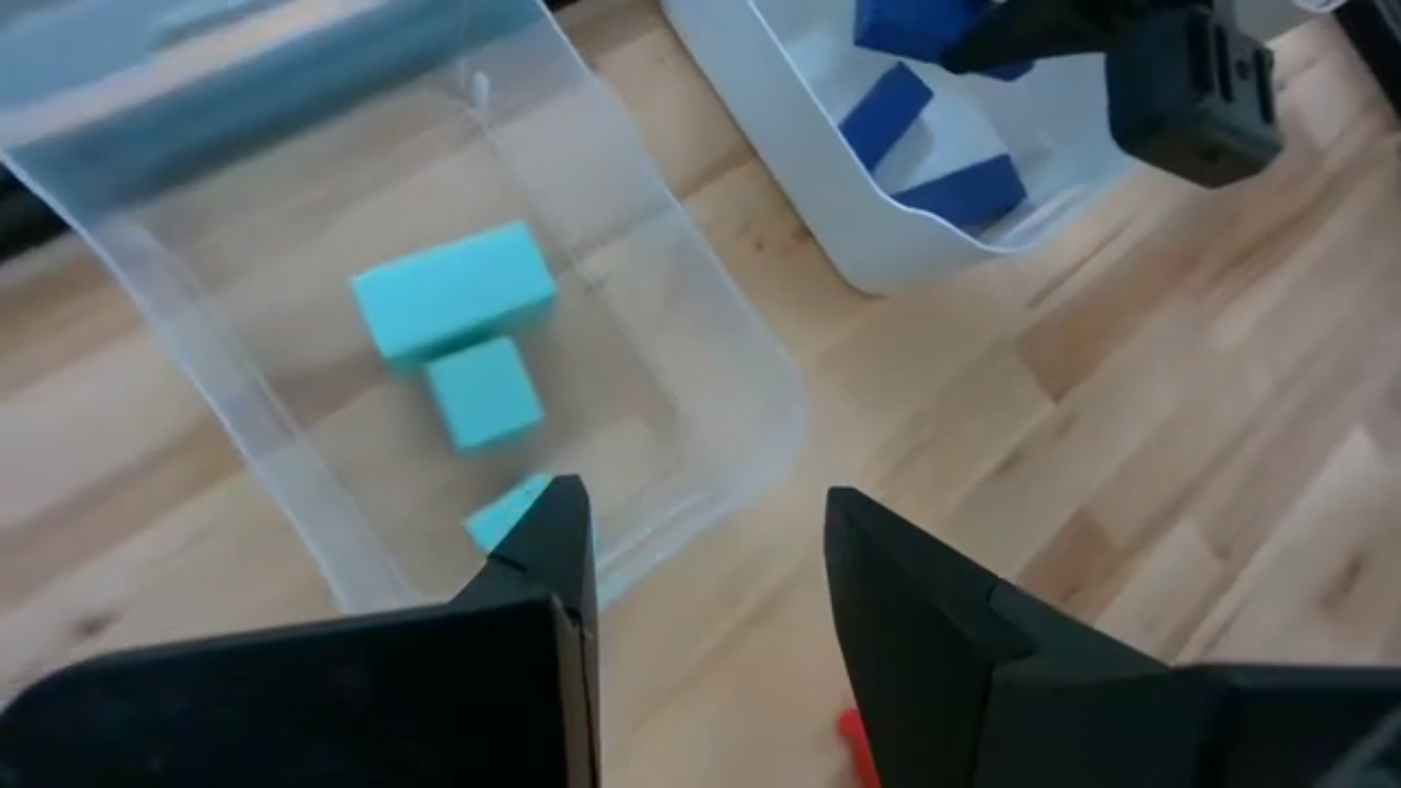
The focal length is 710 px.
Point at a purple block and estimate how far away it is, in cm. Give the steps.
Position in the image: (887, 110)
Edges: (863, 96), (904, 133)
Apparent size = sqrt((904 - 863)^2 + (133 - 96)^2) = 55 px
Real size ≈ 2.5 cm
Depth = focal length * real size / apparent size = 710 * 2.5 / 55 = 32.3 cm
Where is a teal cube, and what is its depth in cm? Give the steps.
Position in the image: (484, 524)
Edges: (475, 540), (540, 475)
Apparent size = sqrt((540 - 475)^2 + (540 - 475)^2) = 92 px
Real size ≈ 2.9 cm
Depth = focal length * real size / apparent size = 710 * 2.9 / 92 = 22.4 cm
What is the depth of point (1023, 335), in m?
0.34
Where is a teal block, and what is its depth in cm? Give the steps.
Position in the image: (465, 292)
Edges: (367, 326), (543, 263)
Apparent size = sqrt((543 - 367)^2 + (326 - 263)^2) = 187 px
Real size ≈ 5.9 cm
Depth = focal length * real size / apparent size = 710 * 5.9 / 187 = 22.4 cm
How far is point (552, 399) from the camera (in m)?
0.27
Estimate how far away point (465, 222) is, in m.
0.27
